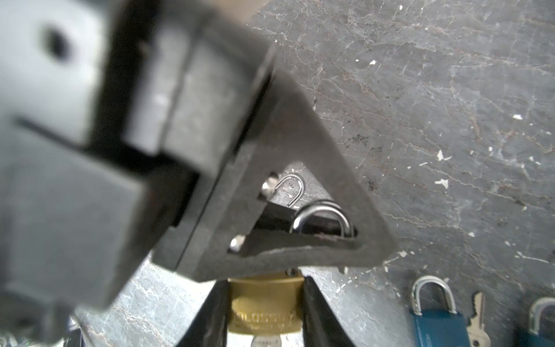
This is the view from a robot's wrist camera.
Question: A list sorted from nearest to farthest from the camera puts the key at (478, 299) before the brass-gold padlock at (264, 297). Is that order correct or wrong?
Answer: Wrong

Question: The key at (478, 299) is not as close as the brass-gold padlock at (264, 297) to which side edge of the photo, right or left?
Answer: Left

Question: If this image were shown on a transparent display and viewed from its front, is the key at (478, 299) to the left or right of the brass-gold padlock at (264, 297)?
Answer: Right

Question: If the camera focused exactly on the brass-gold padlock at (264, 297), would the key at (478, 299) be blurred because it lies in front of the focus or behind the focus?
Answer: Behind the focus

